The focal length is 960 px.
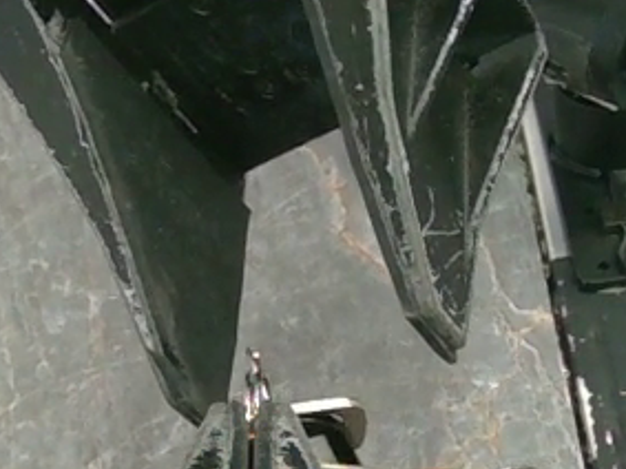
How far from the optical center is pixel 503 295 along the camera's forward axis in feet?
1.79

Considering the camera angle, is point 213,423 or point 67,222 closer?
point 213,423

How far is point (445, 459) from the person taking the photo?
0.49m

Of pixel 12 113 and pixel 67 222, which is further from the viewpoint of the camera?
pixel 12 113

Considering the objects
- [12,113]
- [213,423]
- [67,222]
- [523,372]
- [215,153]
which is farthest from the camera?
[12,113]

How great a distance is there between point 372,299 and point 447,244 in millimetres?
398

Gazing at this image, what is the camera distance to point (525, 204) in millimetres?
581

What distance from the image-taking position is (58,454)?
1.779 ft

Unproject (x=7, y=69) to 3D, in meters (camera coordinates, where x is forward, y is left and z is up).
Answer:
(0.190, 0.061, 0.033)

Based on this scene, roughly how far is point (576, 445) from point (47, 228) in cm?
37.8

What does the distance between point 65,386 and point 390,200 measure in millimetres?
455

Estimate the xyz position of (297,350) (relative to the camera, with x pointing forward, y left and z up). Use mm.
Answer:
(551, 10, -68)

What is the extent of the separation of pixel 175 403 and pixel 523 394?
14.10 inches

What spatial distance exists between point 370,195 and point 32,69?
0.07 meters

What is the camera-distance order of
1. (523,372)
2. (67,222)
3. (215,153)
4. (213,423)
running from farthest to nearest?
(67,222) → (523,372) → (215,153) → (213,423)

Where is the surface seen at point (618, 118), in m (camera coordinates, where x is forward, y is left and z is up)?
(0.528, -0.163, 0.061)

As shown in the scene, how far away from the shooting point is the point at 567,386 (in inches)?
19.86

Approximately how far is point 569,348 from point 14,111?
0.46m

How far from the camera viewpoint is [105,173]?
0.601ft

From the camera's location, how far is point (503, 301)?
21.39 inches

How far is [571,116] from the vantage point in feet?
1.78

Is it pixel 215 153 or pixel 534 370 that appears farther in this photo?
pixel 534 370

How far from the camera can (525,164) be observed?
60.2 cm
